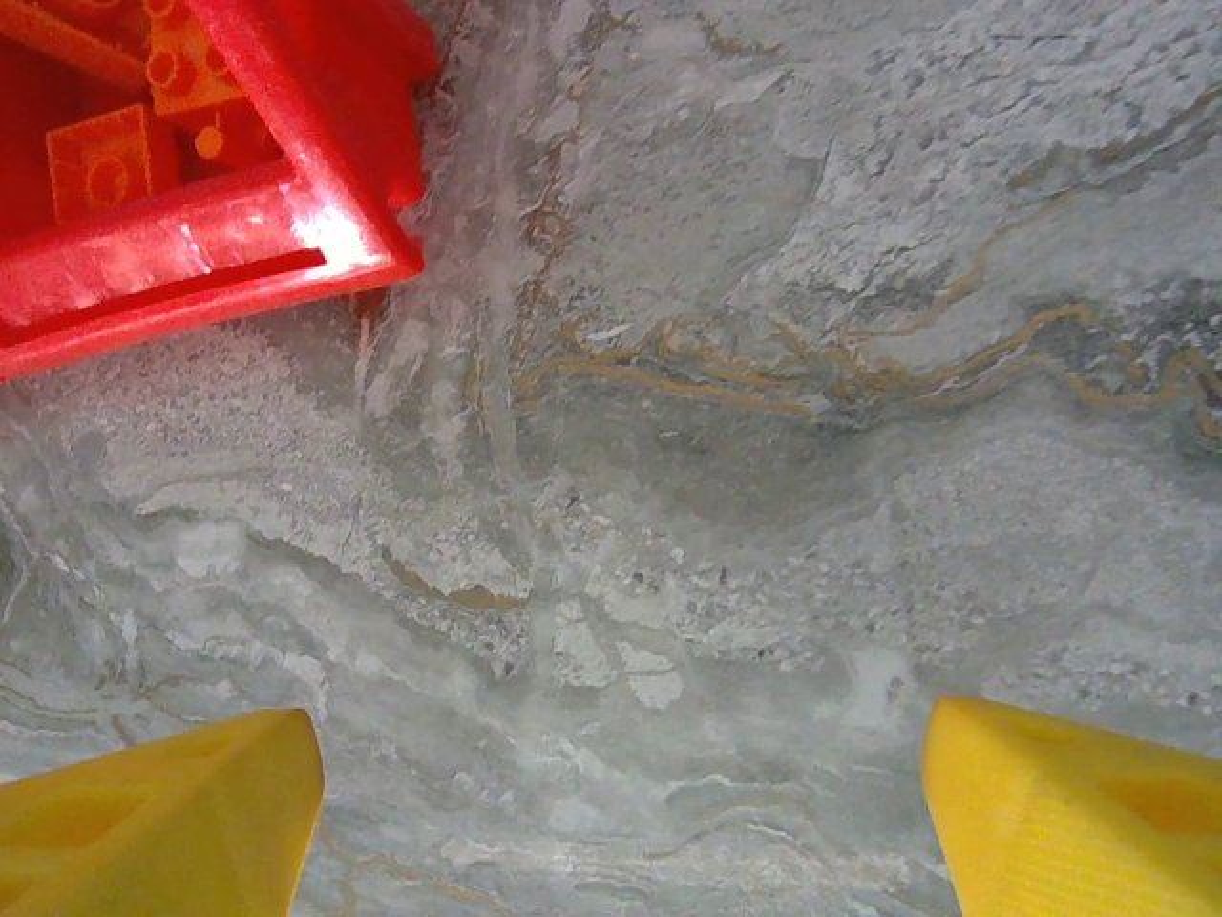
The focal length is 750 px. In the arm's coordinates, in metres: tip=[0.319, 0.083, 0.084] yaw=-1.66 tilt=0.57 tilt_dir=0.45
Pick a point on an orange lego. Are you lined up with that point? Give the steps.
Orange lego: pixel (117, 157)
Where the gripper would land: (720, 635)
Gap right in the picture ≈ -0.143 m
Gap up in the picture ≈ 0.115 m
Picture right, in the arm's axes = (cos(yaw), sin(yaw)) = (cos(-1.66), sin(-1.66)) = (-0.089, -0.996)
Picture up, in the arm's axes = (-sin(yaw), cos(yaw)) = (0.996, -0.089)
Move = gap right × picture right + gap up × picture up = -0.143 × (-0.089, -0.996) + 0.115 × (0.996, -0.089) = (0.127, 0.132) m
Goal = tip + move = (0.319, 0.083) + (0.127, 0.132) = (0.446, 0.215) m
Length of the move = √(0.127² + 0.132²) = 0.183 m
Lined up (within 0.02 m)? 0.183 ≥ 0.02, so no
